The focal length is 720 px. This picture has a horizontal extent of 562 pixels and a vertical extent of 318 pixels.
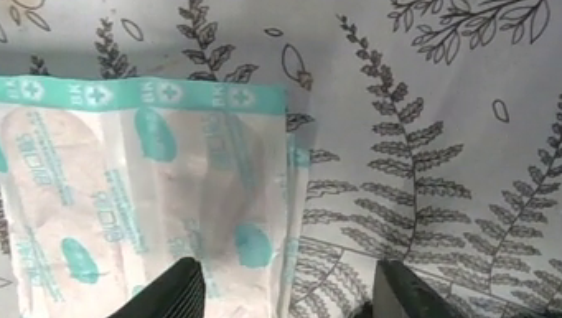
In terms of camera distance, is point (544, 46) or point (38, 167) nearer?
point (544, 46)

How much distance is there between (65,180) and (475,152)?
0.275 feet

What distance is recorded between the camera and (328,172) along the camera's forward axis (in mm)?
147

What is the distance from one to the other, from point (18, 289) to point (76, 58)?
0.207ft

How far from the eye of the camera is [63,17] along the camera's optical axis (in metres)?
0.140

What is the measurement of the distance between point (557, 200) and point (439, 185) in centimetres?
2.4

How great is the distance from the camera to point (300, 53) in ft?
0.444

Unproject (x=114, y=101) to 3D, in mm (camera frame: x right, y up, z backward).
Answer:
(-32, 11, -138)

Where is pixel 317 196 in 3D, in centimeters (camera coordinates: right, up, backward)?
(0.8, -0.8, -15.0)

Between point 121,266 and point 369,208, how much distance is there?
0.057 meters

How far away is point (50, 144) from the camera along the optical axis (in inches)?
5.72

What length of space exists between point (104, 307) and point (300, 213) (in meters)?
0.053

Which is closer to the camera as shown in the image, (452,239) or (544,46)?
(544,46)

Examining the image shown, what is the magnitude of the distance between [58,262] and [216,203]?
42mm

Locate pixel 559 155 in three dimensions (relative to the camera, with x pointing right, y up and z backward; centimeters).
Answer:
(5.4, 0.1, -13.6)

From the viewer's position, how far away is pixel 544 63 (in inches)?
5.05

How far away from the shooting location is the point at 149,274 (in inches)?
6.23

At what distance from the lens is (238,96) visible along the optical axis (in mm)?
136

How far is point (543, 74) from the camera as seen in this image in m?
0.130

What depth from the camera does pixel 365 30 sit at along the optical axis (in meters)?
0.131
